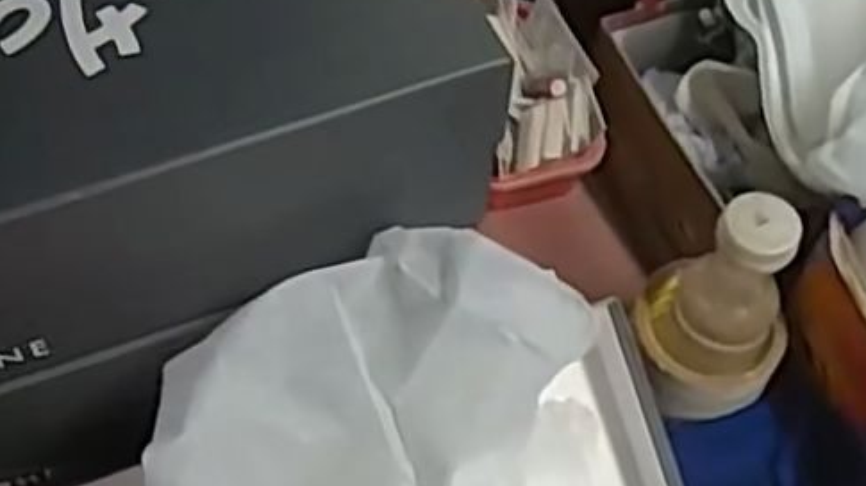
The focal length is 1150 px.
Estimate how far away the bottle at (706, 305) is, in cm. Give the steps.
Opposite edges: (732, 199), (731, 415)
Real span ~ 12.0 cm
Apparent span = sqrt((732 - 731)**2 + (415 - 199)**2) = 216 px
Distance = focal length * real span / apparent span = 1150 * 12.0 / 216 = 63.9 cm
